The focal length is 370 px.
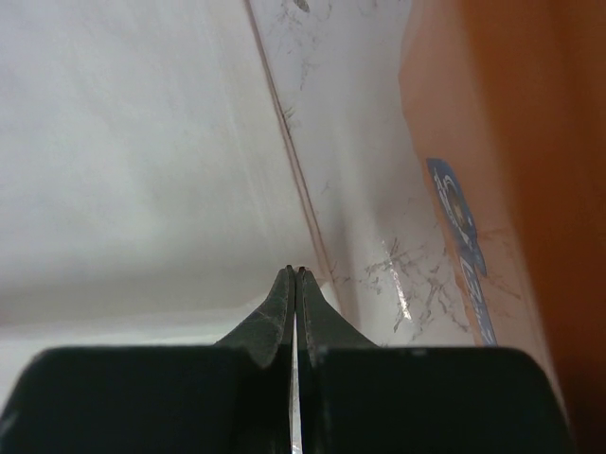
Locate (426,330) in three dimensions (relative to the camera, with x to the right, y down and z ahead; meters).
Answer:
(0.071, 0.058, 0.208)

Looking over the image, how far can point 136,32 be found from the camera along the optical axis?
196mm

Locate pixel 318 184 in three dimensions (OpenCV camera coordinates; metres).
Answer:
(0.009, -0.023, 0.200)

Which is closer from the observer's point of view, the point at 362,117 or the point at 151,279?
the point at 362,117

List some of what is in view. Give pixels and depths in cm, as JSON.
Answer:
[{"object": "hem", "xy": [284, 123], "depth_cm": 19.6}]

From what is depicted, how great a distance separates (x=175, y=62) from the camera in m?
0.197

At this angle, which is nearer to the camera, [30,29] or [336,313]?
[336,313]

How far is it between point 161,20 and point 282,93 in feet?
0.247

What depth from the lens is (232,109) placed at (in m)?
0.198

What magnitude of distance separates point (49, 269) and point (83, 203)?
49 mm

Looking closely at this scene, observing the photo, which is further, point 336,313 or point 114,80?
point 114,80

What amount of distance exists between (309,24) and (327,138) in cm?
5.8

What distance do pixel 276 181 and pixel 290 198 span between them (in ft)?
0.038

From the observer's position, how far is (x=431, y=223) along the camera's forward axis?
0.197 metres

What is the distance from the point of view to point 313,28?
0.187 meters

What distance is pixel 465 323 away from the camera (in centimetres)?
20.5

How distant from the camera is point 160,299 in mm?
222

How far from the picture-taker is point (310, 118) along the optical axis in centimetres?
19.4
